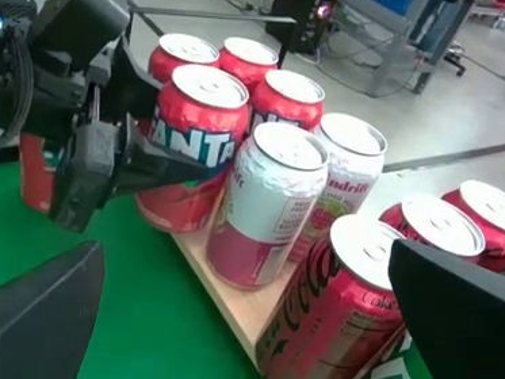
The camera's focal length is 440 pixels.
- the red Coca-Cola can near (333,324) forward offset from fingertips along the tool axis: 96 mm
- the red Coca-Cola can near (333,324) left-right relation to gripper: Right
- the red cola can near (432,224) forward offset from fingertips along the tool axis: 149 mm
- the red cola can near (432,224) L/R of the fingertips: Right
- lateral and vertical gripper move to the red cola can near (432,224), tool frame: 123 mm to the right, then 60 mm down
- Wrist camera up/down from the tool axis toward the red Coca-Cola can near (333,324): Down
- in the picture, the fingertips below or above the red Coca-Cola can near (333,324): Above
